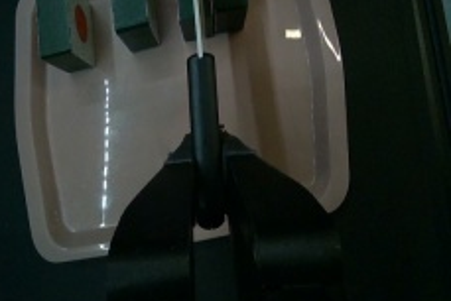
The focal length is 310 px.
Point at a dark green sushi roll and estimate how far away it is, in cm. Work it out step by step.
Position in the image: (140, 2)
Edges: (112, 7), (151, 0)
Size in pixels = sqrt((151 - 112)^2 + (7 - 0)^2) = 40 px
True size ≈ 2.4 cm
Distance from the camera = focal length * true size / size in pixels = 310 * 2.4 / 40 = 18.6 cm
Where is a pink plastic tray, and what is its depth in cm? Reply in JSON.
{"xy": [282, 150], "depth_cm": 20.8}
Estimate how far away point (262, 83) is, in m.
0.210
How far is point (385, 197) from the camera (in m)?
0.204
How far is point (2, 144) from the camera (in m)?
0.222
